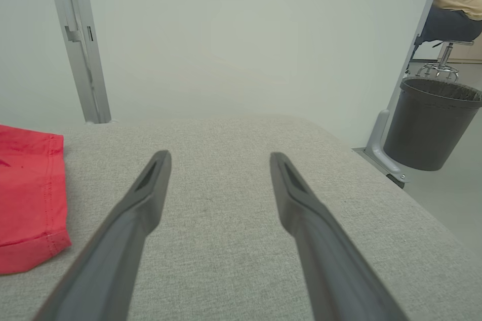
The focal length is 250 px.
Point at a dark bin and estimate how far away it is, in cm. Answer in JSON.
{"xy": [433, 123], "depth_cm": 90.0}
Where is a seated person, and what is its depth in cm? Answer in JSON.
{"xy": [459, 1], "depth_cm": 164.7}
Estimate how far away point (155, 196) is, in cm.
8.5
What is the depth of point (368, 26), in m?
0.753
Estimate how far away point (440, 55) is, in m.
2.346
